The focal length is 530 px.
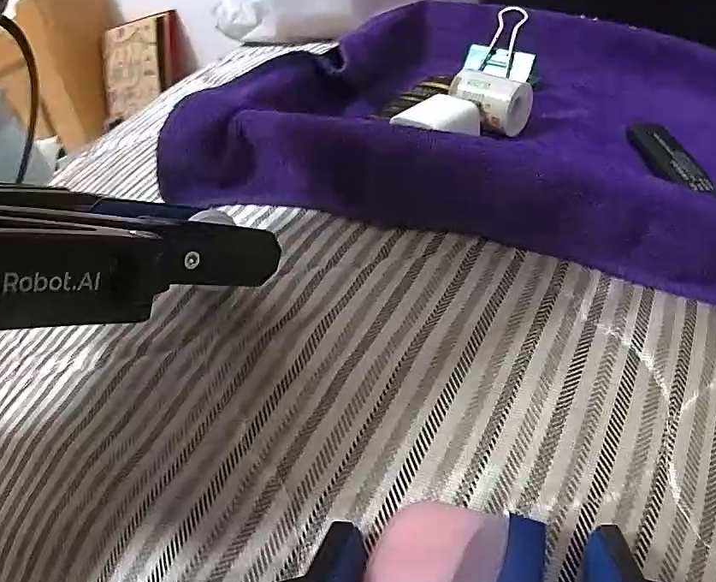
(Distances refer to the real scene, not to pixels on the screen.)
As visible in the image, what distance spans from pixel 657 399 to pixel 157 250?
13.6 centimetres

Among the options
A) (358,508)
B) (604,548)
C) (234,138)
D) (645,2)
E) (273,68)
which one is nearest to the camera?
(604,548)

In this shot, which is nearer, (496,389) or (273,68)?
(496,389)

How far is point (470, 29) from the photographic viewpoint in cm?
32.6

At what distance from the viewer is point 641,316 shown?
15.3cm

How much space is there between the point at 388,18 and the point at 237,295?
0.224 meters

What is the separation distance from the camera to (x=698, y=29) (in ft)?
0.968

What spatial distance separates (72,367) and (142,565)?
9.4cm

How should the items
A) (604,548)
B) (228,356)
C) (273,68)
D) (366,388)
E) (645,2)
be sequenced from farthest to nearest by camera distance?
(645,2) → (273,68) → (228,356) → (366,388) → (604,548)

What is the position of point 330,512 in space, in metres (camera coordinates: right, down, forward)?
(-0.008, 0.055, 0.125)

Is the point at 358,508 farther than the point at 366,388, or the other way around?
the point at 366,388

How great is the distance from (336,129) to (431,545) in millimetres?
154

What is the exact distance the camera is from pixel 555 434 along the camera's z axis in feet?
0.424

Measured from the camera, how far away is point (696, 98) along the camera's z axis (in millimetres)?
260

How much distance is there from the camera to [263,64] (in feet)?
0.838

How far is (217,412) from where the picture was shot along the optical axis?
156mm

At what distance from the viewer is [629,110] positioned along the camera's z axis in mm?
253

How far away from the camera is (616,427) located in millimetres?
127

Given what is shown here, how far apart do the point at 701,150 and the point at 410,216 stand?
15.7cm

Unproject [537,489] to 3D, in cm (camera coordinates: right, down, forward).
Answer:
(4.4, 4.9, 11.9)

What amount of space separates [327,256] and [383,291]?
3.1cm

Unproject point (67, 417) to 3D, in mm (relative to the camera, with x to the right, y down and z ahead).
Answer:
(-108, 38, 168)

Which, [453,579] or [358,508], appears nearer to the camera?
[453,579]
